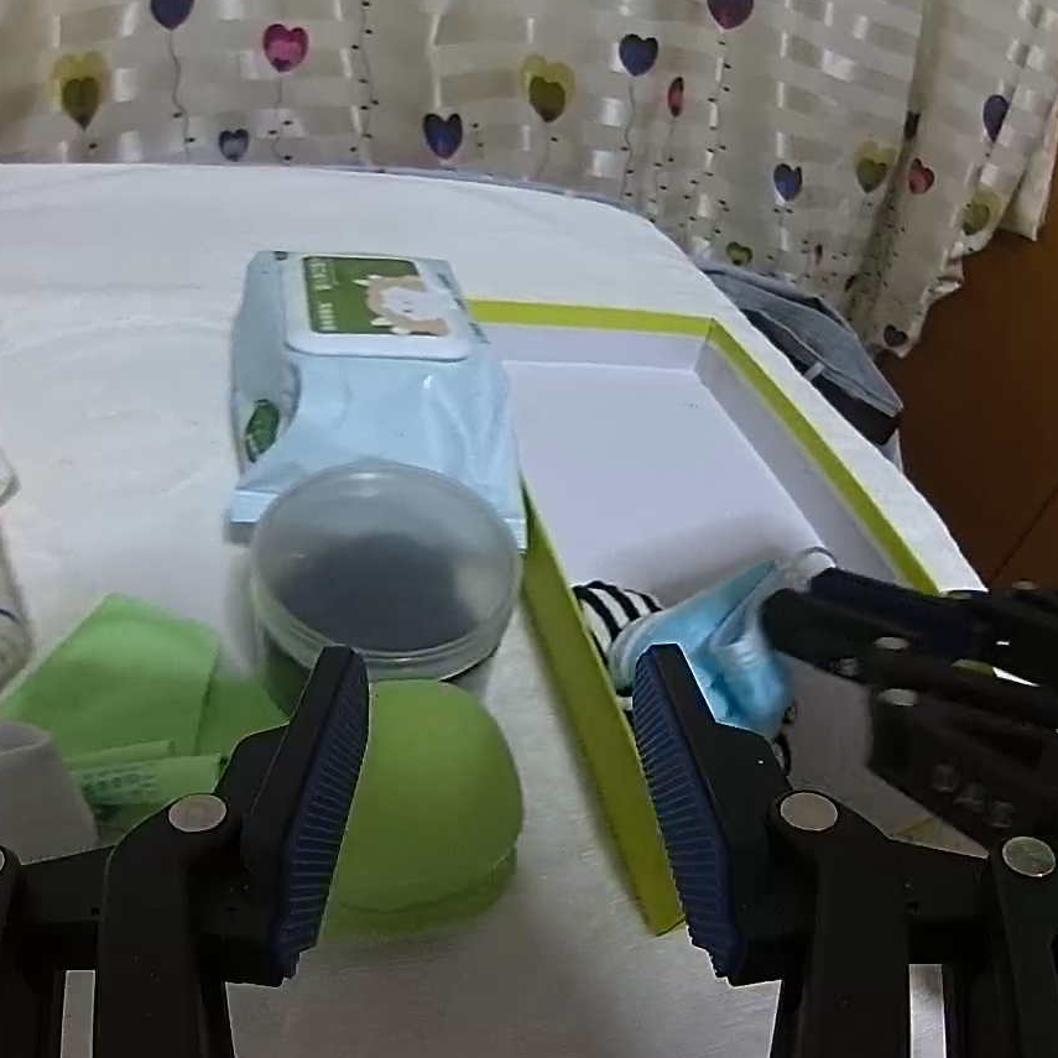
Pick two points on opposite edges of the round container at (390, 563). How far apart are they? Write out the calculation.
Physical span ≈ 7.0 cm
Edges: (249, 593), (518, 554)
Span in pixels = √((518 − 249)² + (593 − 554)²) = 272 px
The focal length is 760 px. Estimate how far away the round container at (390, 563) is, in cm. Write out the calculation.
Depth = focal length × physical span ÷ span in pixels = 760 × 7.0 ÷ 272 = 19.6 cm
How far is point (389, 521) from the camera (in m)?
0.201
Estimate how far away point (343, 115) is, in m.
0.716
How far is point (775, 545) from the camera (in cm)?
31.4
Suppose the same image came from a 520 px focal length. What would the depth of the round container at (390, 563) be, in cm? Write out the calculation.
Depth = focal length × physical span ÷ span in pixels = 520 × 7.0 ÷ 272 = 13.4 cm
